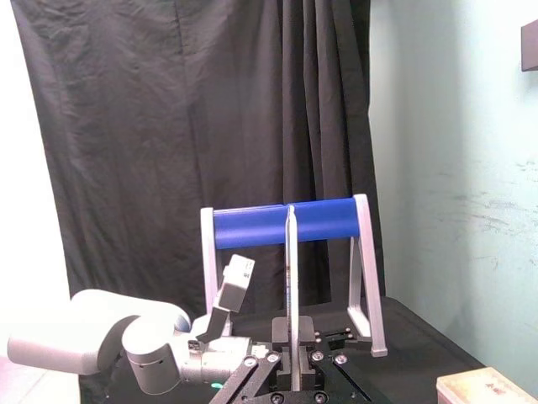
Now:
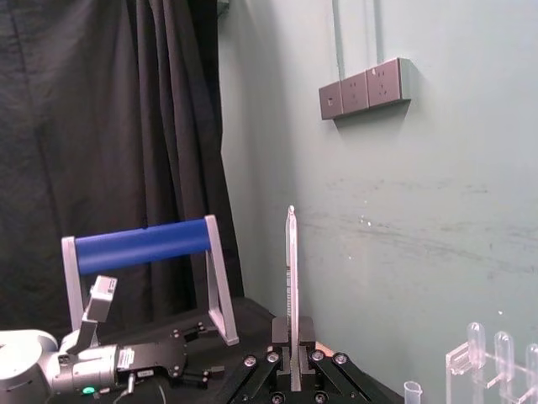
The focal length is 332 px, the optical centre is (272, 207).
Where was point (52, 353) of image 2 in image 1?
[183, 334]
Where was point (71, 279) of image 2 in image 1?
[208, 252]
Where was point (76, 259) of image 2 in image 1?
[214, 232]
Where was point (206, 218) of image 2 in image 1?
[355, 197]
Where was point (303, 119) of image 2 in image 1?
[486, 75]
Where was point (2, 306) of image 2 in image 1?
[158, 269]
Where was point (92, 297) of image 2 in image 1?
[225, 281]
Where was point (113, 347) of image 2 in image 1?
[246, 340]
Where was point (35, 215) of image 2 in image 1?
[185, 189]
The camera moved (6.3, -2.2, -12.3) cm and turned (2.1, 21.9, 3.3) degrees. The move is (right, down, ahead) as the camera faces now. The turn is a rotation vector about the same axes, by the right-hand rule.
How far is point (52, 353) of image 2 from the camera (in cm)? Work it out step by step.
In image 1: (183, 334)
Lens distortion: small
With the camera's turn undone = (183, 334) rotated by (-2.1, -21.9, -3.3) degrees = (30, 386)
Shift in y = 386 − 353 = 33 px
Pixels from centre = 386 − 207 = 179 px
Depth = (focal length × move down − pixels from centre × move ahead) ÷ shift = (332 × (-2.2) − 179 × (-12.3)) ÷ 33 = (-730.4 − (-2201.7)) ÷ 33 = 1471.3 ÷ 33 = 44.6 cm
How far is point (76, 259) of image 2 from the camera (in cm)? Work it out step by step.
In image 1: (214, 232)
Lens distortion: small
With the camera's turn undone = (214, 232) rotated by (-2.1, -21.9, -3.3) degrees = (68, 257)
Shift in x = 68 − 76 = -8 px, too small to triangulate
Estimated depth ≈ 62.3 cm
